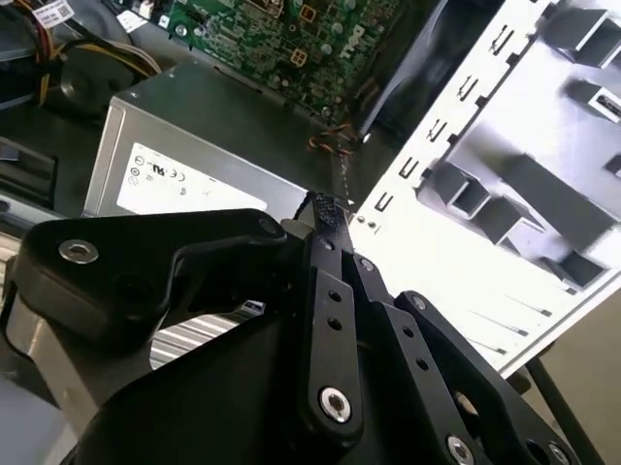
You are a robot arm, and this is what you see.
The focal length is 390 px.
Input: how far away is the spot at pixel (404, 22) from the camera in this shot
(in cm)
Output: 22.1 cm from the camera.
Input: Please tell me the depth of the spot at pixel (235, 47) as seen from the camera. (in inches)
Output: It's 12.2 in away.
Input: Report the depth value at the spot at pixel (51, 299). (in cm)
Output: Its depth is about 6.4 cm.
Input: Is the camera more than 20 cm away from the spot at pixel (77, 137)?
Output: yes
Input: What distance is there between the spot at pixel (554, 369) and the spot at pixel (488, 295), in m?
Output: Around 1.659 m, point to point.
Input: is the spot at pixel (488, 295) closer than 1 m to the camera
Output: yes
